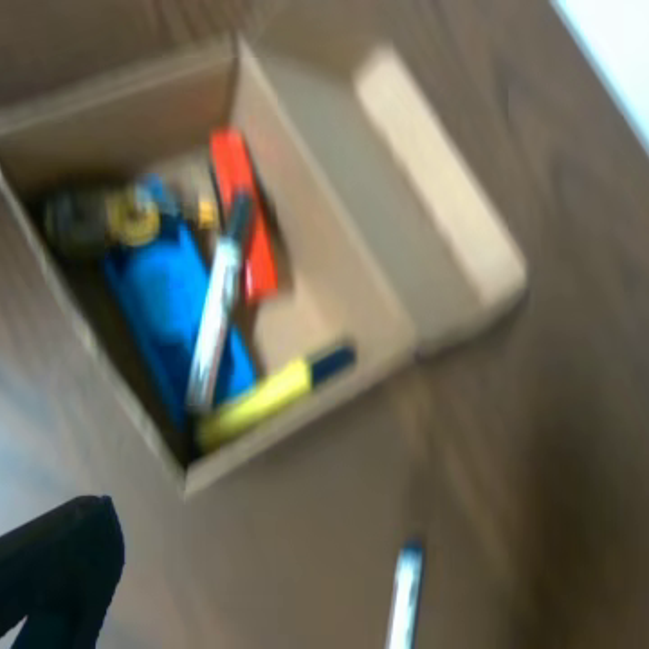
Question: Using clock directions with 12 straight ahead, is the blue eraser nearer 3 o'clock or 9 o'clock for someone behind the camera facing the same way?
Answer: 9 o'clock

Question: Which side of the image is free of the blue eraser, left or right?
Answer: right

